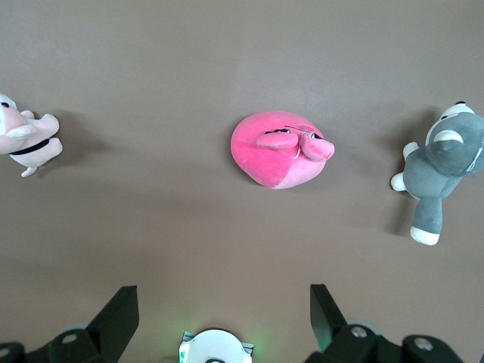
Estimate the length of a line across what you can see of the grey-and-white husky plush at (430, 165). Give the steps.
Physical span ≈ 12.3 cm
Opposite edges: (403, 148), (457, 182)
Apparent span = √((457 − 403)² + (182 − 148)²) = 64 px
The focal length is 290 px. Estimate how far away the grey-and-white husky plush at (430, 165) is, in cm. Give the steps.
Distance = focal length × physical span / apparent span = 290 × 12.3 / 64 = 55.7 cm
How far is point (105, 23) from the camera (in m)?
0.595
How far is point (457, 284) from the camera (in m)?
0.703
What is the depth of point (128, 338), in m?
0.134
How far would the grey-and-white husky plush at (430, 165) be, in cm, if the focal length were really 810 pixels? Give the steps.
Distance = focal length × physical span / apparent span = 810 × 12.3 / 64 = 155.7 cm
